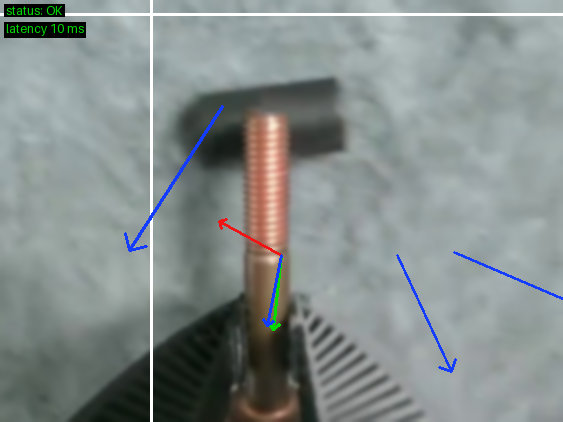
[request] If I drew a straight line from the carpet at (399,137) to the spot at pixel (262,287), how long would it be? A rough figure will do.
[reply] About 5 cm
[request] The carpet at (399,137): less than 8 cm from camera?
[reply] No
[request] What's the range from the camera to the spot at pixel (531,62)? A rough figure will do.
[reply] About 13 cm
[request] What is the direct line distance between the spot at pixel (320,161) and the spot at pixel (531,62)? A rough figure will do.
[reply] About 6 cm
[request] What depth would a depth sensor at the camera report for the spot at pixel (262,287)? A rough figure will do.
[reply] About 12 cm
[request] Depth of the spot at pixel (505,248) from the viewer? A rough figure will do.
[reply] About 15 cm
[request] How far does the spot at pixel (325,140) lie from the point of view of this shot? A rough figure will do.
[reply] About 13 cm
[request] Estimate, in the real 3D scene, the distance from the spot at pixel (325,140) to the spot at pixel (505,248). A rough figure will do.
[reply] About 6 cm
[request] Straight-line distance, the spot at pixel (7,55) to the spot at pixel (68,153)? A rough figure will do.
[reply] About 3 cm
